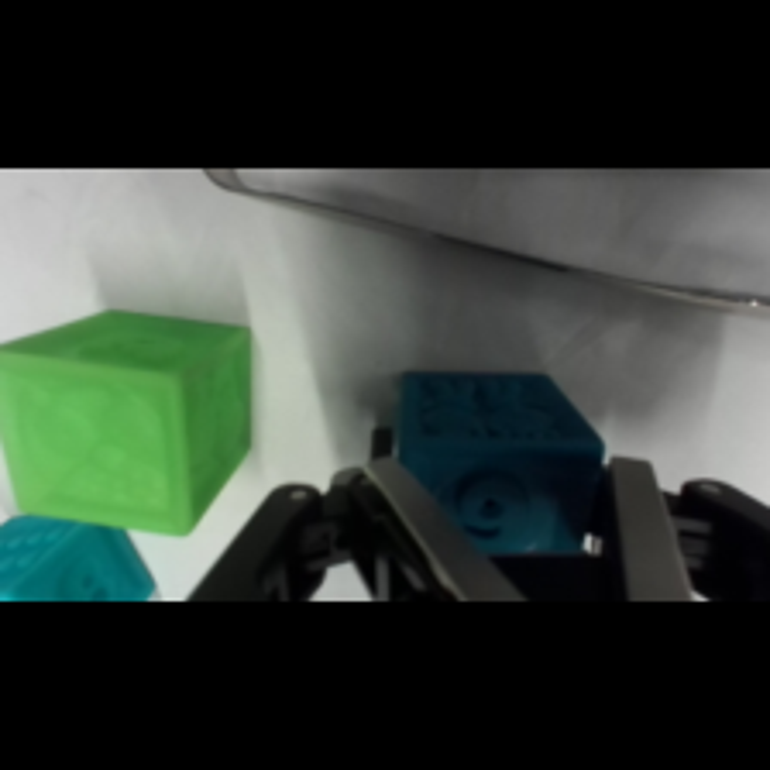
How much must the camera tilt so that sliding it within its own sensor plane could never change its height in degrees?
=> 21
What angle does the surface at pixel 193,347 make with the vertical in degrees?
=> 3
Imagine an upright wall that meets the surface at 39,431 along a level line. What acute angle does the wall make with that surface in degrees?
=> 87
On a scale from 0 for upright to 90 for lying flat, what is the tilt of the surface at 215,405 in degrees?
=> 1
